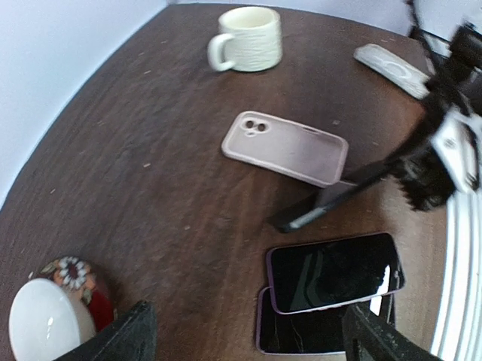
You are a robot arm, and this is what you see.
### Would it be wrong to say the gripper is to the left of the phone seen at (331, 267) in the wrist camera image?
no

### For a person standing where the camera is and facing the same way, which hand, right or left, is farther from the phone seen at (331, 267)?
left

